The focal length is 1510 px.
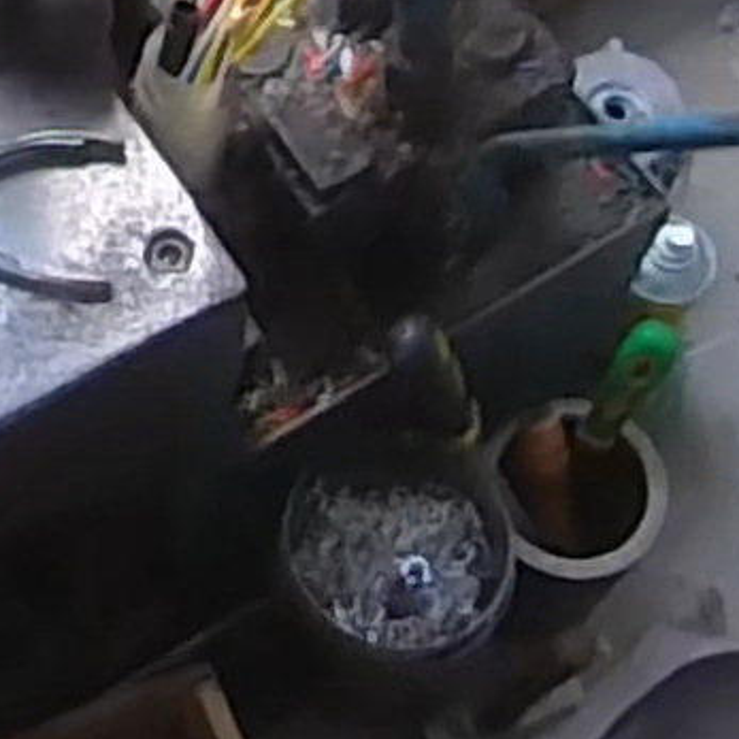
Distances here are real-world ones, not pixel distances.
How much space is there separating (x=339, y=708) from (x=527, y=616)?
13.6 centimetres

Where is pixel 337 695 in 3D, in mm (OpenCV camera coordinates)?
(-20, 211, 967)

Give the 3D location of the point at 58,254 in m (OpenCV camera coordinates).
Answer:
(-0.126, -0.047, 0.609)

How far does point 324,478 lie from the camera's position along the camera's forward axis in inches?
34.03

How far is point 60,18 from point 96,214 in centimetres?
8.3

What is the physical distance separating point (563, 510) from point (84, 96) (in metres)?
0.436

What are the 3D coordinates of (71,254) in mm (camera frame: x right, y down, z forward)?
(-122, -47, 614)

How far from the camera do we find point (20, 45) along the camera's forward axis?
637 millimetres

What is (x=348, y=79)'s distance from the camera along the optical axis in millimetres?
758

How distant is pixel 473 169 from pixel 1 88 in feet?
0.787

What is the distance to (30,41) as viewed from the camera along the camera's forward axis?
0.637m

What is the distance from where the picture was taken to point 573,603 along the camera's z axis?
0.990 meters

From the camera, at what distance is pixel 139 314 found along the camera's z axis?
0.602m

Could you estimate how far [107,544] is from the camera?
0.822m

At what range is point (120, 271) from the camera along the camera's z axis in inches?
24.13

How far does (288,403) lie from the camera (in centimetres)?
78.9
